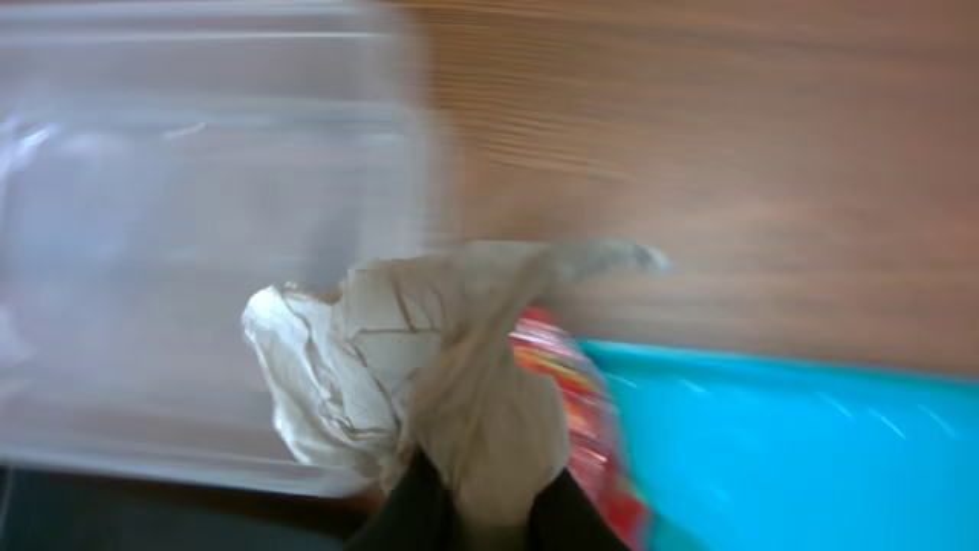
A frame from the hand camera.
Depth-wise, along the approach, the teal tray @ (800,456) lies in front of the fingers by 11.2 cm.
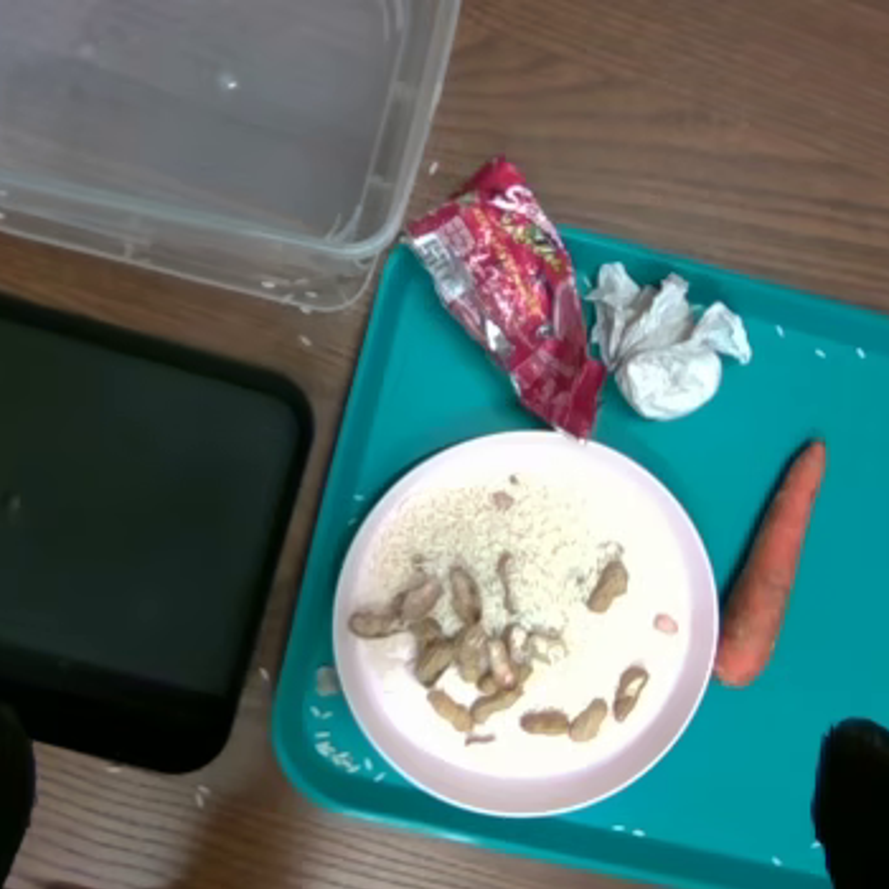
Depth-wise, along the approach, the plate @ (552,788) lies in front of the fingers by 22.2 cm.
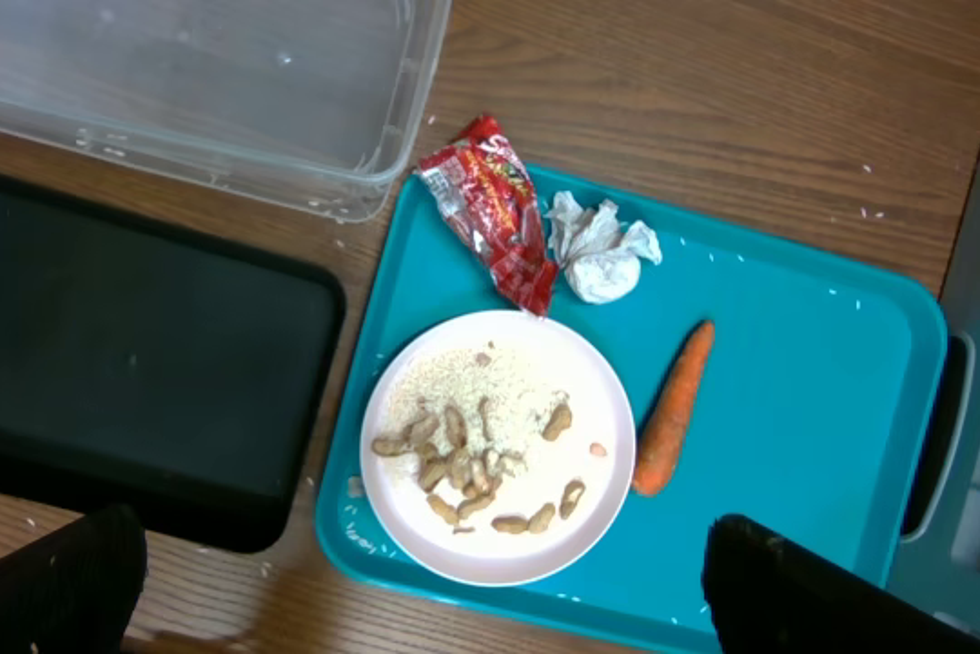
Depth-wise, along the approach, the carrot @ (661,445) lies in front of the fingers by 25.0 cm.
